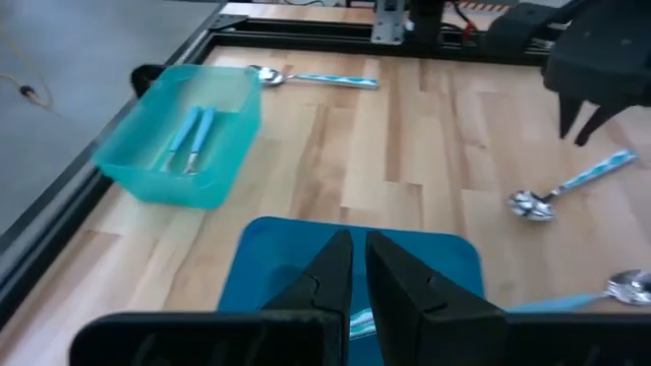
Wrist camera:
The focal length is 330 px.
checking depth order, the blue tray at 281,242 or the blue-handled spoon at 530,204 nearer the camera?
That's the blue tray.
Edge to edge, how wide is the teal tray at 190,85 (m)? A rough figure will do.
About 0.15 meters, judging by the image.
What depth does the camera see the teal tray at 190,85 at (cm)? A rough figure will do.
Somewhere near 44 centimeters.
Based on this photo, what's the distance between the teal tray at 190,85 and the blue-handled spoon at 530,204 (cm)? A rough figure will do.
approx 44 centimeters
